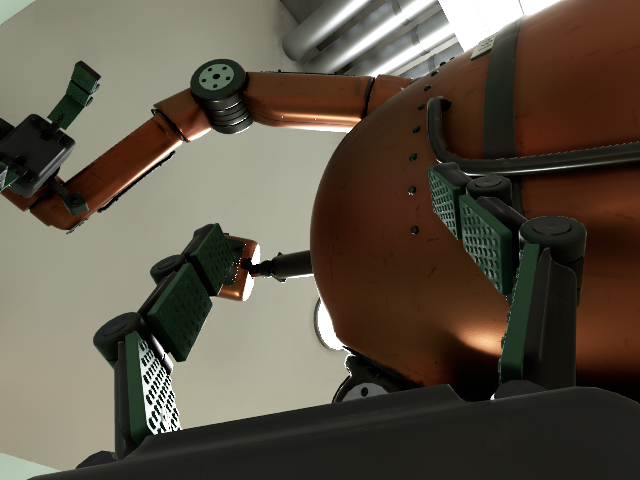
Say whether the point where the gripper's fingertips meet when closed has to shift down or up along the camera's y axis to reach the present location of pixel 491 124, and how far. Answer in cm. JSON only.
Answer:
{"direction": "up", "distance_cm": 7.4}

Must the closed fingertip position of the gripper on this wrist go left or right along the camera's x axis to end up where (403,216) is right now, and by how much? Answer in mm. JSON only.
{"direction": "right", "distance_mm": 66}

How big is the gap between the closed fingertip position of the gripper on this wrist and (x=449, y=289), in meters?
0.136

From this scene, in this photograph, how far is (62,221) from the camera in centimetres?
55.9

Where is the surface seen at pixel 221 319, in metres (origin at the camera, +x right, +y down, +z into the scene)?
(-0.380, 0.306, 1.318)

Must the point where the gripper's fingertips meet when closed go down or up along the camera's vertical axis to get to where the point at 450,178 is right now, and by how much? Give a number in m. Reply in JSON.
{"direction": "up", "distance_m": 0.019}

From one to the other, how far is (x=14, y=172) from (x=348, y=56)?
1579 mm

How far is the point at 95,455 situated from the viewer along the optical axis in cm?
6.0

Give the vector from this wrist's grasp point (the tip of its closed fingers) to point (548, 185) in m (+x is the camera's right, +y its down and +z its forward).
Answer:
(0.136, -0.026, 0.037)

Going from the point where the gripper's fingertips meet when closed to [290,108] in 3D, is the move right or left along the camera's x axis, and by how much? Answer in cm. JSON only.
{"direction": "left", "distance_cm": 5.3}

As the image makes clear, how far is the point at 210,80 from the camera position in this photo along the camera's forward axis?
59.9 centimetres

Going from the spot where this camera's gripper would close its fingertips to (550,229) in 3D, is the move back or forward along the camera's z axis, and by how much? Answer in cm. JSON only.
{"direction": "back", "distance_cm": 7.5}

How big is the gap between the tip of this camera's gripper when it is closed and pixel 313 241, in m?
0.217

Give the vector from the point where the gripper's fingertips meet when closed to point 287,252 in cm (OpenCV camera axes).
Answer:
(-15.4, 6.5, 142.2)

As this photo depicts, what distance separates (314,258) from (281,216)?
1.233m

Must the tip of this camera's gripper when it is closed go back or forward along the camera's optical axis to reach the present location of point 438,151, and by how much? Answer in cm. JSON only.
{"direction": "forward", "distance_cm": 7.3}

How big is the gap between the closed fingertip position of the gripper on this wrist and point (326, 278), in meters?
0.201

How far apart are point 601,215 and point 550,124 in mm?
65

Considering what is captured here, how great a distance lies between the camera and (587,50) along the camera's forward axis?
21.8 cm

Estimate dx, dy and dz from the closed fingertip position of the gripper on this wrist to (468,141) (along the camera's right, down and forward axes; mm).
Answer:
(107, -66, 82)
